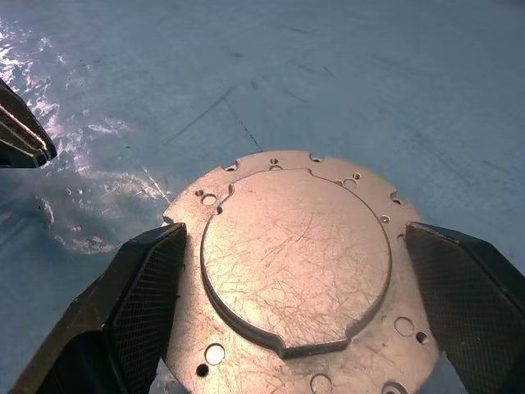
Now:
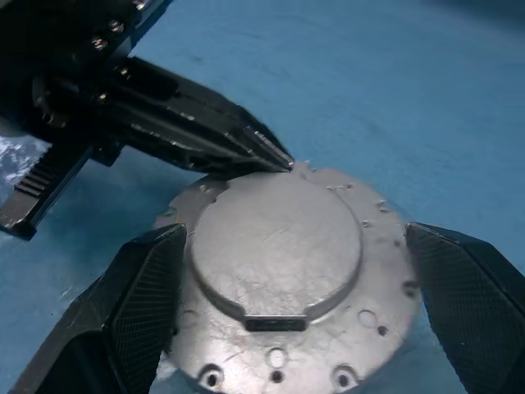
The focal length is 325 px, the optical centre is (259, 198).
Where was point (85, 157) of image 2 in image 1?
moved
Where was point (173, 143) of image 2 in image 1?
moved
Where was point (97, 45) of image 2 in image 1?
moved
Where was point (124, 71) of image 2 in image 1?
moved
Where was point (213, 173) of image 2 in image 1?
moved
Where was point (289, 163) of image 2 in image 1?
moved
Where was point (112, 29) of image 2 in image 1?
moved
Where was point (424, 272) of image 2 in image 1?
on the gripper
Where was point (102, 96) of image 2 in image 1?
moved
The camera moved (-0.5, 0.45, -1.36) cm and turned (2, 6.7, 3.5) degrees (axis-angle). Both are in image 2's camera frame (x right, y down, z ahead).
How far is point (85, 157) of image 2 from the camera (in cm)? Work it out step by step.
In image 1: it moved, so can't triangulate
Depth by eye ≈ 11.5 cm
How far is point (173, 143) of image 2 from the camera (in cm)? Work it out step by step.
In image 1: it moved, so can't triangulate
Depth by eye ≈ 11.1 cm
